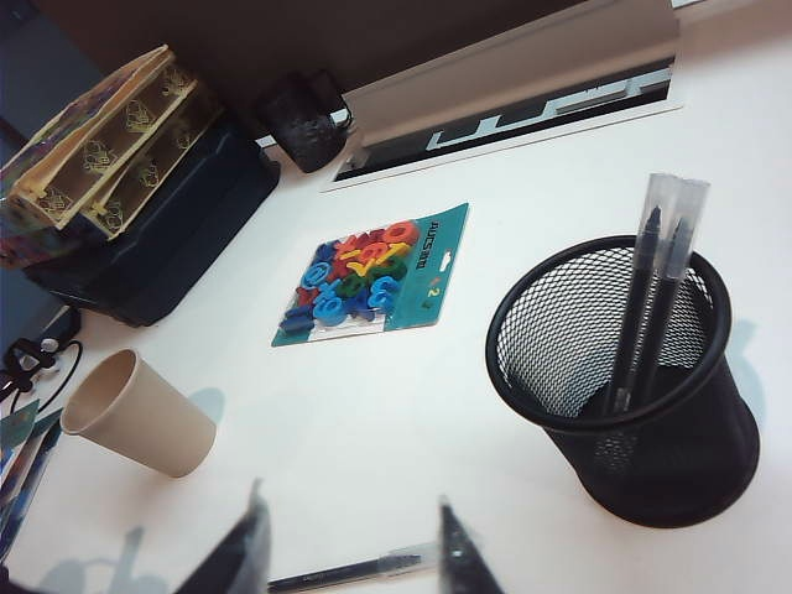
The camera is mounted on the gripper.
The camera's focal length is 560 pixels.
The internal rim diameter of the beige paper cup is 70mm.
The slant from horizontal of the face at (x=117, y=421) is 82 degrees.
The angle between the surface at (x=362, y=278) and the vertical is 89 degrees.
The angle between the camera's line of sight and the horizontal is 36 degrees.
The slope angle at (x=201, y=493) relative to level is 0 degrees.
